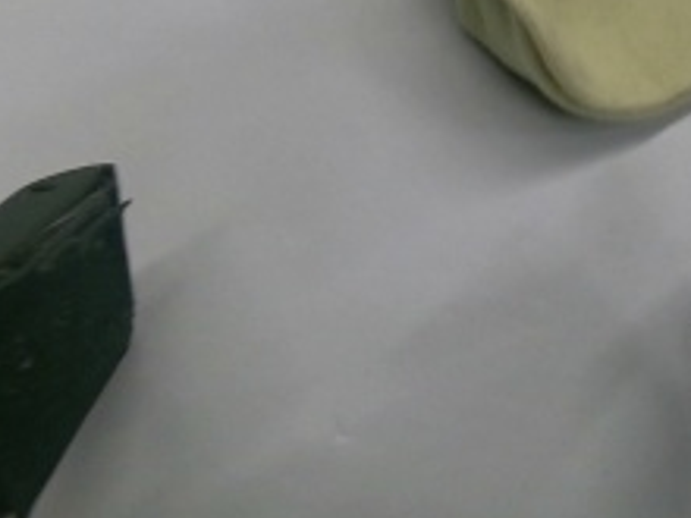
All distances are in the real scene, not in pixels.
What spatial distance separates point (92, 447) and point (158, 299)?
2.3cm

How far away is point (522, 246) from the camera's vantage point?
0.371ft

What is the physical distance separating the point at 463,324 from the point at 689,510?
1.63 inches

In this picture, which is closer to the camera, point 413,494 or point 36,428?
point 36,428

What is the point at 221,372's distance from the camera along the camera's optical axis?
0.104 m

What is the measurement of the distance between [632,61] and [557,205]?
37 millimetres

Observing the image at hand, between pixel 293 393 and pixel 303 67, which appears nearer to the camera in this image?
pixel 293 393

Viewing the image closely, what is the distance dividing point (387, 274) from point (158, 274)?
1.43 inches

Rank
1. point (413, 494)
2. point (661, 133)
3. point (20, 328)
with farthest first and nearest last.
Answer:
point (661, 133)
point (413, 494)
point (20, 328)

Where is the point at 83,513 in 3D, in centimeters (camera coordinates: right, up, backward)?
(-3.6, -3.5, -9.7)

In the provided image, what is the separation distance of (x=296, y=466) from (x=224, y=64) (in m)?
0.072

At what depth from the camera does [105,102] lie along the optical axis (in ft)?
0.397

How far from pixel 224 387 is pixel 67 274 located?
33 millimetres

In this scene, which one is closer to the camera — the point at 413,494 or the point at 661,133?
the point at 413,494

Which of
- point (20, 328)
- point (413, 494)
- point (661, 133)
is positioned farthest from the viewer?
point (661, 133)

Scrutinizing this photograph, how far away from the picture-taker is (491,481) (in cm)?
9.9

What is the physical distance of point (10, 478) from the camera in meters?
0.070

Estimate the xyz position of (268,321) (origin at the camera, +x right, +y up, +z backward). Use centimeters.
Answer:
(-1.2, -1.0, -10.7)

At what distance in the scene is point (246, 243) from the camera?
11.2 centimetres

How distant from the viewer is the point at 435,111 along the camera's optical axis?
122mm

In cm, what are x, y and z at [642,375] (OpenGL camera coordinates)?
(4.6, -1.8, -10.5)

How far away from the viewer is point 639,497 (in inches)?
3.87

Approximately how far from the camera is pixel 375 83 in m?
0.125
